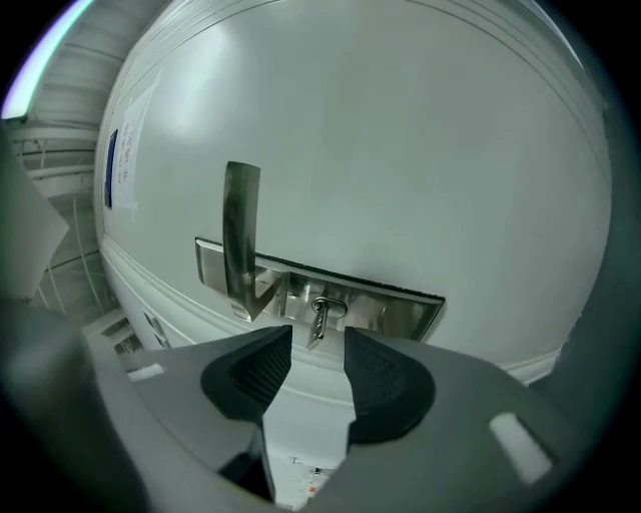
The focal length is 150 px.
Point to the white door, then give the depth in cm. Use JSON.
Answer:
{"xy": [401, 151], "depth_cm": 11.7}

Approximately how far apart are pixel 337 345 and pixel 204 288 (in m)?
0.230

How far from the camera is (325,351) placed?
0.202 meters

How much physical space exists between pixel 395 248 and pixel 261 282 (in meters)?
0.145

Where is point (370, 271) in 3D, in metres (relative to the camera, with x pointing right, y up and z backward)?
(0.053, -0.018, -0.155)

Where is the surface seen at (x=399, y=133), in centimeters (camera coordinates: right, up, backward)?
(7.5, 11.4, -11.2)

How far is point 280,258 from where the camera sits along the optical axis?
169mm

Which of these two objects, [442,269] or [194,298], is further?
[194,298]

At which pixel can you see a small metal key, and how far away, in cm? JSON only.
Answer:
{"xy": [317, 318], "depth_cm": 15.6}

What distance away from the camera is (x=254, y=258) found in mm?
118

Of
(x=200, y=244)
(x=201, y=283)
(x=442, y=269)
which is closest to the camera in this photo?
(x=442, y=269)

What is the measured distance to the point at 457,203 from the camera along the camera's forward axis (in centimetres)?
11.9

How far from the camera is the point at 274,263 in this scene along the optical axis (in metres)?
0.167

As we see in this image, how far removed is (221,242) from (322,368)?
0.238 meters

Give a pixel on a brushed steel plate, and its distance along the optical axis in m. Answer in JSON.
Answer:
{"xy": [401, 314], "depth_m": 0.154}

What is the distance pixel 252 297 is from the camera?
12.5 cm

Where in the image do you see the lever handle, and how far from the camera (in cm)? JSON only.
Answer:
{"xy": [241, 235], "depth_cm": 9.8}

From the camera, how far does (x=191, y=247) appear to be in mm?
197

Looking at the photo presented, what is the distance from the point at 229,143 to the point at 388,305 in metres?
0.263

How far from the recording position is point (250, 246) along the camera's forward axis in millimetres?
109

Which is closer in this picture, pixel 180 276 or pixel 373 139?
pixel 373 139
